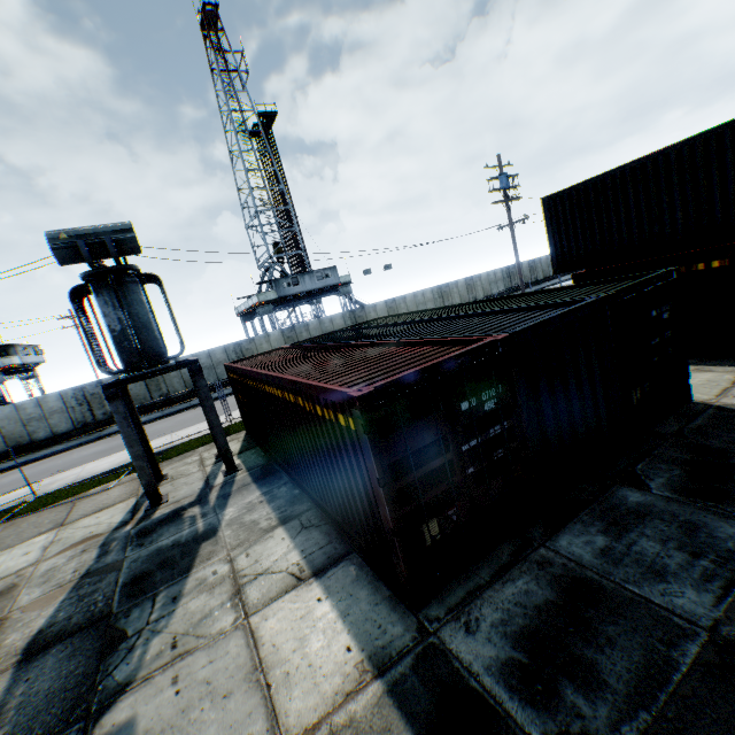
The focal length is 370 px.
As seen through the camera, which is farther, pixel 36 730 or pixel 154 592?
pixel 154 592

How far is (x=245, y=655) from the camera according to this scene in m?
4.84

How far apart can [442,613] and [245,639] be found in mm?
2757

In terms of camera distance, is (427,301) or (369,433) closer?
(369,433)

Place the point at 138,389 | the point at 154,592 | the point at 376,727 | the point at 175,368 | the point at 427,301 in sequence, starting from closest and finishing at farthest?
the point at 376,727, the point at 154,592, the point at 175,368, the point at 138,389, the point at 427,301

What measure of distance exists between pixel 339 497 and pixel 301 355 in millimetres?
5697

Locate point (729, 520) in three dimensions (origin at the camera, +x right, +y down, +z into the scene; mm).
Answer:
(4822, 2040, 4891)

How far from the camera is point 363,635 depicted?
4.66 meters

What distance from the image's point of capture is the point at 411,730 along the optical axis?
11.6 feet

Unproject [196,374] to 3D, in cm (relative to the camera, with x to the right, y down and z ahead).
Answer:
(-502, 22, 1081)

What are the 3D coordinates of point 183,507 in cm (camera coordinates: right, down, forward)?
(-494, 374, 985)

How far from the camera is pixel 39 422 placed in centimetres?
2467

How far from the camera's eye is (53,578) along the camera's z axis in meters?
8.02

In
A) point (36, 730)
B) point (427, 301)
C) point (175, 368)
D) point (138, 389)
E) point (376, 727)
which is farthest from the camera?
point (427, 301)

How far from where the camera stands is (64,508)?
481 inches

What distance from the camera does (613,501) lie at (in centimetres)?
581

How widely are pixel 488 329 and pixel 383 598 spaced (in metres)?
4.85

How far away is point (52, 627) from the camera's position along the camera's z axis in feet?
21.0

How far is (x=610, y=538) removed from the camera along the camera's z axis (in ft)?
16.8

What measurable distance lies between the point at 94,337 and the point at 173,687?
947 centimetres

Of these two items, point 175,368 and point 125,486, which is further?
point 125,486

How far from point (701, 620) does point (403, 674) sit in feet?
10.4

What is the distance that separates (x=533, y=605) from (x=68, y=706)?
611 cm
